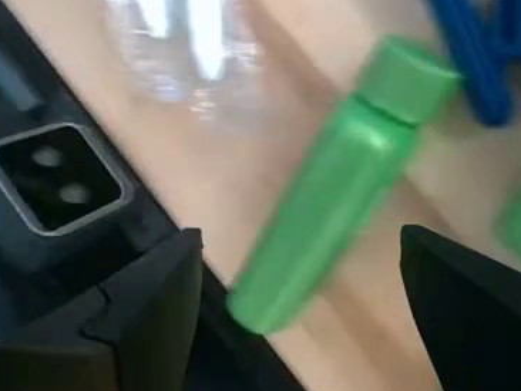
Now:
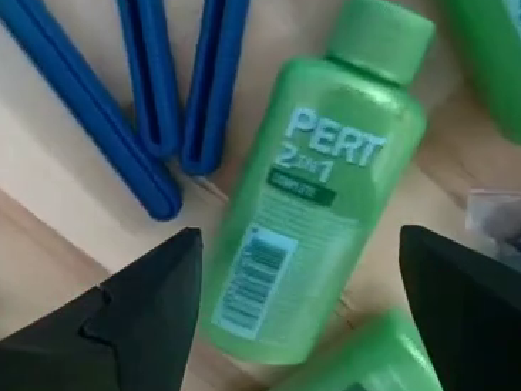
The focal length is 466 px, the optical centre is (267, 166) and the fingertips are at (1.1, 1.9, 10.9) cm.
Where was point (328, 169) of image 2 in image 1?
out of view
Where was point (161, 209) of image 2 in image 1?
[491, 116]
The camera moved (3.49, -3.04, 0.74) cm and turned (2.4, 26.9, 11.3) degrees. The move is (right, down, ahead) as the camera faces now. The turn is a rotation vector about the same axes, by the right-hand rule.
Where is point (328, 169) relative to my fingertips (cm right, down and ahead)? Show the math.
Same point in image 1: out of view, so can't triangulate
Depth by eye ≈ 9.1 cm
Right of the camera = (x - centre x) · depth / focal length = (328 - 267) · 9.1 / 466 = 1.2 cm
Down from the camera = (y - centre y) · depth / focal length = (169 - 166) · 9.1 / 466 = 0.1 cm
From the fingertips = (right, down, depth) - fingertips = (1.2, 0.1, 9.1) - (1.1, 1.9, 10.9) = (0.1, -1.8, -1.8) cm
Would the fingertips close on that exact spot? no
